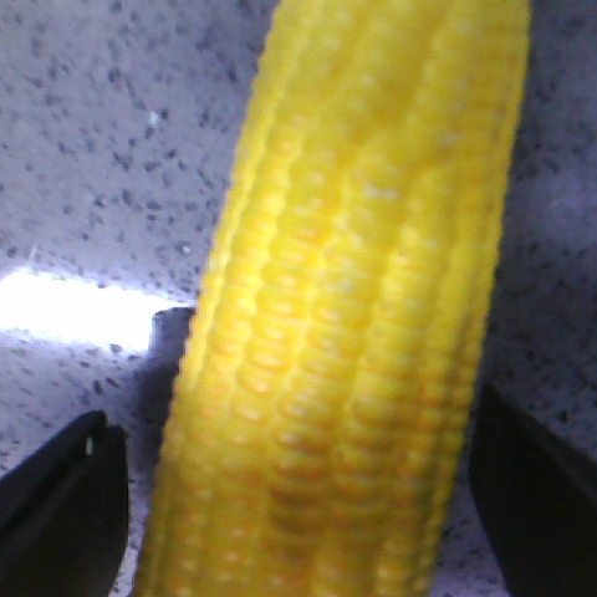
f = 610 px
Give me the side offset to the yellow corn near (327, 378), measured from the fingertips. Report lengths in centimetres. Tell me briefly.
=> Approximately 0.4 cm to the right.
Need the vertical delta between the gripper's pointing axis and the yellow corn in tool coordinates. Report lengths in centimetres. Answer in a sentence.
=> Move 2.7 cm up.
